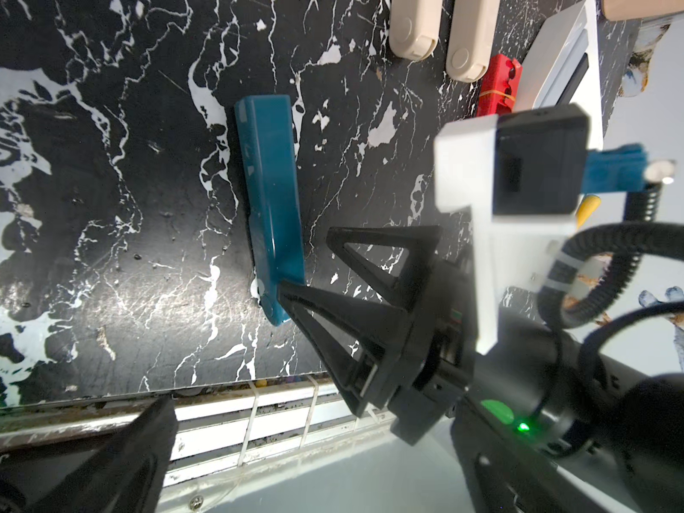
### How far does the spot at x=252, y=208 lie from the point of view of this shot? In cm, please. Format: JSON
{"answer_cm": 17.7}

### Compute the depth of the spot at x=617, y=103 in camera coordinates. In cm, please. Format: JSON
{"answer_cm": 69.0}

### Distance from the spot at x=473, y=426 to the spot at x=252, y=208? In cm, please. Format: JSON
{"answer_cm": 15.0}

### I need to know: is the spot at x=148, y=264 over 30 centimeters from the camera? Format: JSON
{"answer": false}

